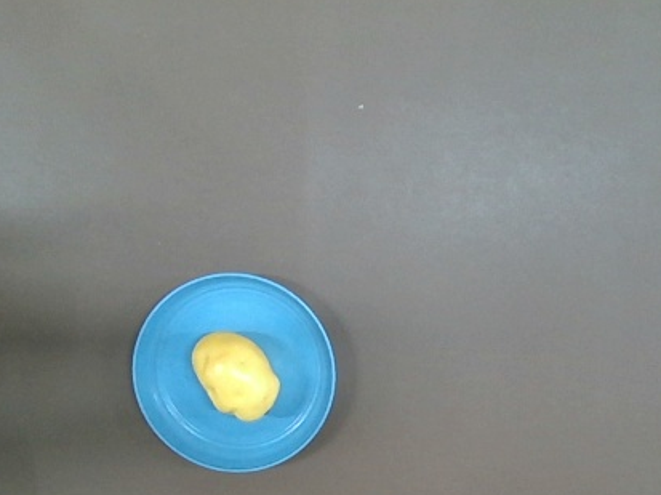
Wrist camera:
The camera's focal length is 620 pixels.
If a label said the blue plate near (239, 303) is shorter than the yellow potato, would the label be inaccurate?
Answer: yes
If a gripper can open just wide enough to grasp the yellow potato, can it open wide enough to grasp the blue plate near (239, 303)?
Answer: no
